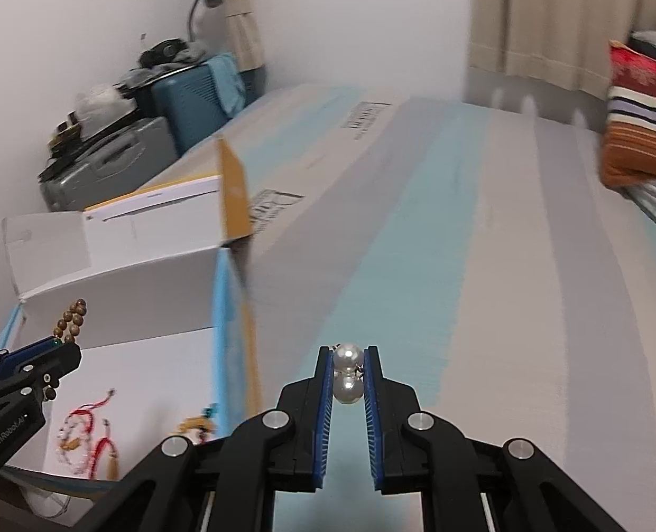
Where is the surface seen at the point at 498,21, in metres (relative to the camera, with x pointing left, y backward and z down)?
(-0.491, -0.672, -0.750)

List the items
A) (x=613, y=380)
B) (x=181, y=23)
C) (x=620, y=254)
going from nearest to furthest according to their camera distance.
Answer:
(x=613, y=380)
(x=620, y=254)
(x=181, y=23)

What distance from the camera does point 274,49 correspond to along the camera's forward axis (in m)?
1.125

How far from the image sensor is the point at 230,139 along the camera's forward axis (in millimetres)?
907

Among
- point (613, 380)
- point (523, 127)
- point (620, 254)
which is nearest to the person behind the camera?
point (613, 380)

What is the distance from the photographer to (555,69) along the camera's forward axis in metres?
0.684

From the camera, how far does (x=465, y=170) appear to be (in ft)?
2.201

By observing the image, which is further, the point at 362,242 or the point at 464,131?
the point at 464,131

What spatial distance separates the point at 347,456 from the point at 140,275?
0.293 m

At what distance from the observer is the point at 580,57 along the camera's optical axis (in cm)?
62.1

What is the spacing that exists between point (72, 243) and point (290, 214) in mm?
428

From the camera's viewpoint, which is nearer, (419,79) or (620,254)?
(620,254)

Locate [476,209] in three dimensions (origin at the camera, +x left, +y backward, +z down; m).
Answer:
(-0.275, -0.556, -0.107)

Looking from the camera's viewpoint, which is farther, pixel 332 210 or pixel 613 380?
pixel 332 210

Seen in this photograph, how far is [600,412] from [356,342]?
30.7 cm

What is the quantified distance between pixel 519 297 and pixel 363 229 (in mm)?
268

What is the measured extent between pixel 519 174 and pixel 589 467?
0.642 meters

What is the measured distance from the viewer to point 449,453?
5.9 centimetres

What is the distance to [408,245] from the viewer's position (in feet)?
1.608

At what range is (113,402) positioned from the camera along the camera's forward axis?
1.043 feet

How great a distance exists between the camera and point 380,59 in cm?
101.5

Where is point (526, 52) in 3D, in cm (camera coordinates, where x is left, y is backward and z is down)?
(-59.4, -70.3, -67.3)

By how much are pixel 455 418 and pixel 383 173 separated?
53.5cm
